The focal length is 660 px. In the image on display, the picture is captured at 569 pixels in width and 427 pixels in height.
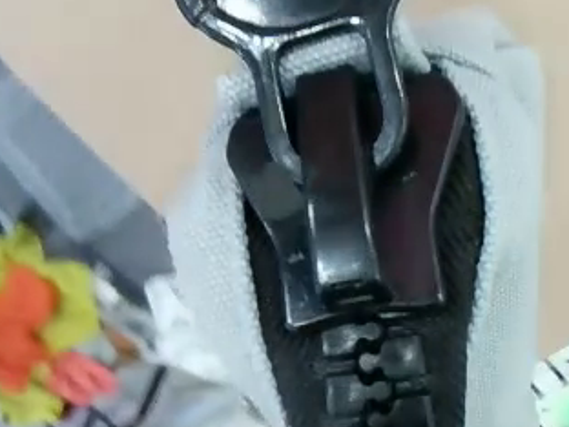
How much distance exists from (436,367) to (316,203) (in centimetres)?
2.6

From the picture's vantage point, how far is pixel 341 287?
8.1 centimetres

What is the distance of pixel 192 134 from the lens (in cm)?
38.5

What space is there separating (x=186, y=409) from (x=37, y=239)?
668 mm

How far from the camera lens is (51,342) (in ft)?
4.897

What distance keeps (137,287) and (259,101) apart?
5.221ft

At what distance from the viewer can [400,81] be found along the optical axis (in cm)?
9.0

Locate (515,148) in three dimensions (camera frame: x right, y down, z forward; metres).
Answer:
(0.037, -0.011, 0.102)

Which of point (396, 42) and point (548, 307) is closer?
point (396, 42)

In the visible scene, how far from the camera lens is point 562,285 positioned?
1.303 ft

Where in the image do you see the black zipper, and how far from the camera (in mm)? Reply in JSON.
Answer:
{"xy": [352, 362], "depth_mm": 83}

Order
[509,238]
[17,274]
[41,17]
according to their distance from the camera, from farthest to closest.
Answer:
[17,274], [41,17], [509,238]

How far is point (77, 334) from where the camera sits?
4.900 ft

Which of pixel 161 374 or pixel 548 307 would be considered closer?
pixel 548 307

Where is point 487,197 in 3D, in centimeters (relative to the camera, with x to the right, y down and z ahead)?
(3.0, -0.3, 9.5)

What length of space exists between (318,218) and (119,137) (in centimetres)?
33.0

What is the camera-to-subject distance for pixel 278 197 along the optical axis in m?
0.089

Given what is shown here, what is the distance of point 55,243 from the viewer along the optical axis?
155.8cm
